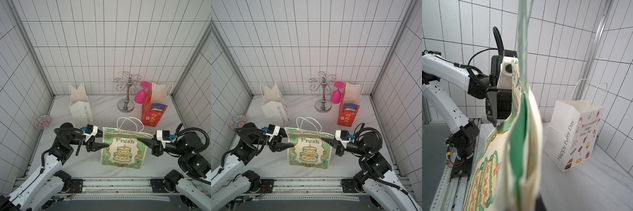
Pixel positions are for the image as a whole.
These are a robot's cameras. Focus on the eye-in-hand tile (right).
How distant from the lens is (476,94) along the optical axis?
1.229 ft

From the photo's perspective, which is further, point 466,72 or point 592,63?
point 592,63

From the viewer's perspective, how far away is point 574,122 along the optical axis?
46.0cm

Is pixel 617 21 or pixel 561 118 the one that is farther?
pixel 617 21

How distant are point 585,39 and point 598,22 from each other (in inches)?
4.54

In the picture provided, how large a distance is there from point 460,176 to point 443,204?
0.087 m

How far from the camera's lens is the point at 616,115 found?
0.667 m

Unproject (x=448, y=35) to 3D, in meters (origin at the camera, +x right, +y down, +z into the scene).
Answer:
(-0.382, -0.314, 0.557)

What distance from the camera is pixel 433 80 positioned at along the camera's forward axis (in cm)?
40.4

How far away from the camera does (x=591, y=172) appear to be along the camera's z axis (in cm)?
54.5

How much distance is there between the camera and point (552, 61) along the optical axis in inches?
30.03

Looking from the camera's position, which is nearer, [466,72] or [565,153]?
[466,72]

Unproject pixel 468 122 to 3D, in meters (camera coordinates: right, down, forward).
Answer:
(-0.238, 0.065, 0.472)

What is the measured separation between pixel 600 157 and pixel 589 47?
64.0 cm

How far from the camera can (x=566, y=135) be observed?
498 millimetres

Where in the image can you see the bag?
[519,146]

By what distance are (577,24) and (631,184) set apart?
80.9 centimetres

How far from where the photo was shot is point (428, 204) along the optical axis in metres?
0.347
